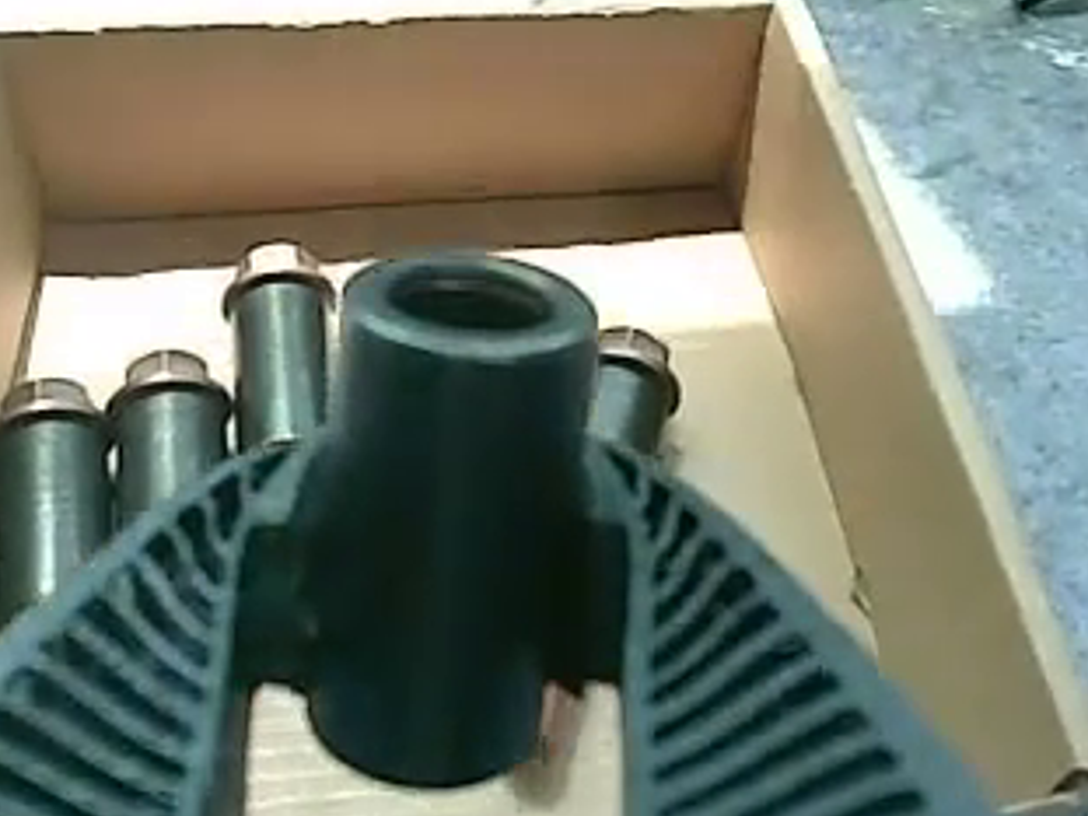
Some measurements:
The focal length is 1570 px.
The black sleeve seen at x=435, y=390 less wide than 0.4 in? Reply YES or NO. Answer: NO.
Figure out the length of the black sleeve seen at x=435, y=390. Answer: 1.6 in.
